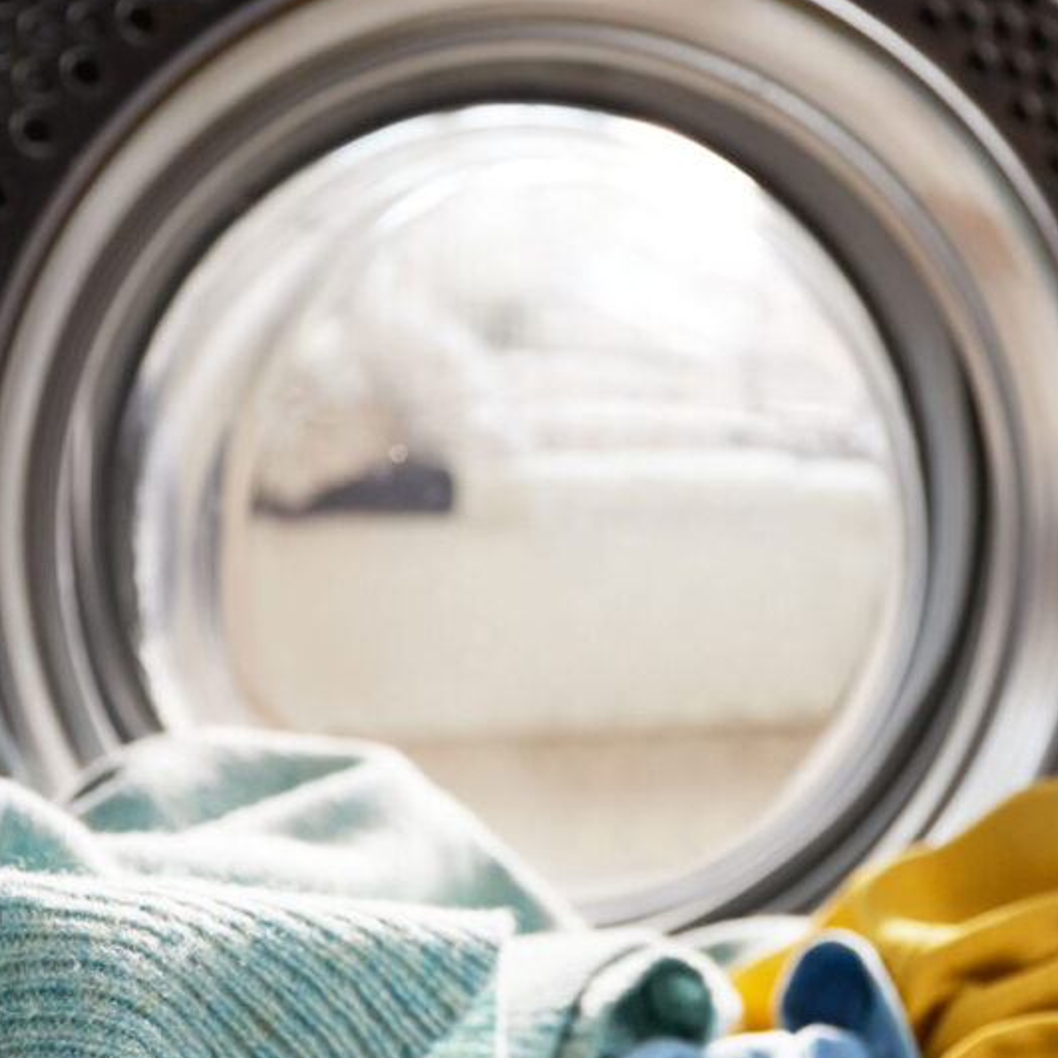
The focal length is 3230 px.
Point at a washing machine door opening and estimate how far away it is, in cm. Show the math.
Position in the image: (535, 484)
Edges: (174, 295), (895, 679)
Size in the image = √((895 - 174)² + (679 - 295)²) = 817 px
Real size ≈ 29.6 cm
Depth = focal length × real size / size in the image = 3230 × 29.6 / 817 = 117.0 cm
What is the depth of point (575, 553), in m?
1.177
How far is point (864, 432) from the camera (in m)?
1.166
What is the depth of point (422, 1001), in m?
0.764
